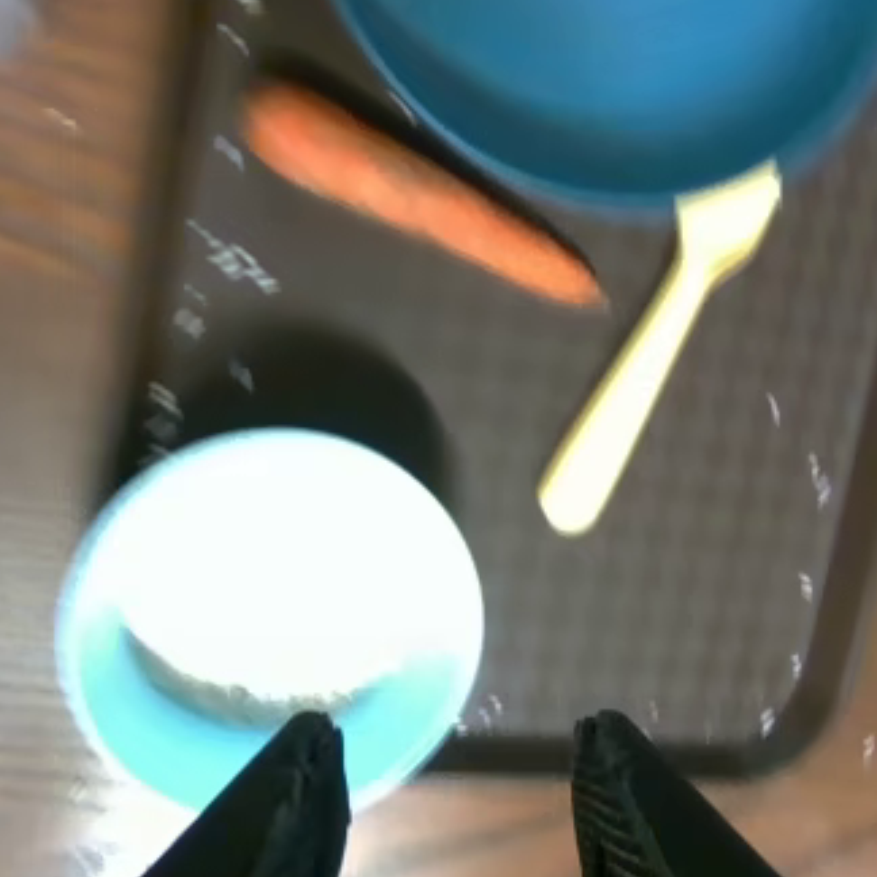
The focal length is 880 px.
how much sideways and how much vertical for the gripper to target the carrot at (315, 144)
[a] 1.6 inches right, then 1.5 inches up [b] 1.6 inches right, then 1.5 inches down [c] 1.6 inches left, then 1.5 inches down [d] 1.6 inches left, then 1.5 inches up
d
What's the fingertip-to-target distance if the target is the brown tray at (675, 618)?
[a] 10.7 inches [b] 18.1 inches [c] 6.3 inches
a
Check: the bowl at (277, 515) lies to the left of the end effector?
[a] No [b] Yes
b
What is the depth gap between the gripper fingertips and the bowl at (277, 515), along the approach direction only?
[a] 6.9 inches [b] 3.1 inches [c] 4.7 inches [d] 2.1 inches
a
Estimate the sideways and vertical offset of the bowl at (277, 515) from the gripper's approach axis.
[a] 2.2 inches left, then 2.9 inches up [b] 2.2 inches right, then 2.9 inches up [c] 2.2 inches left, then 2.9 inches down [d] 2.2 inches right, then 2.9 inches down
c
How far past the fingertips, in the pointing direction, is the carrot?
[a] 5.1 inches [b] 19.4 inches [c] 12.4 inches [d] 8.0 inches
d
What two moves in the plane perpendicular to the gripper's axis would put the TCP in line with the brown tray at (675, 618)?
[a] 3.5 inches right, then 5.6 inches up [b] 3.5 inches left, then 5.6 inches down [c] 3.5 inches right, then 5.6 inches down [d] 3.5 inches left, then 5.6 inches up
c
